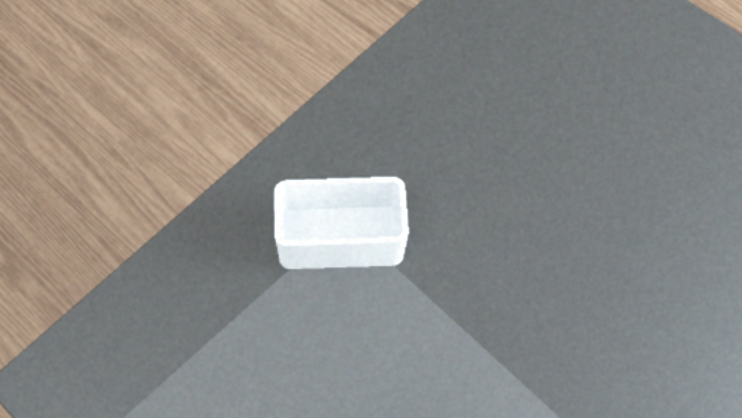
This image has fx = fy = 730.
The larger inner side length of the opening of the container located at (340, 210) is 9.9 centimeters.
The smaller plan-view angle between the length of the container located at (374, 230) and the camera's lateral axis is 3°.
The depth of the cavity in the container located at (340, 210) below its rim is 4.7 centimeters.
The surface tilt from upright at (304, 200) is 0°.
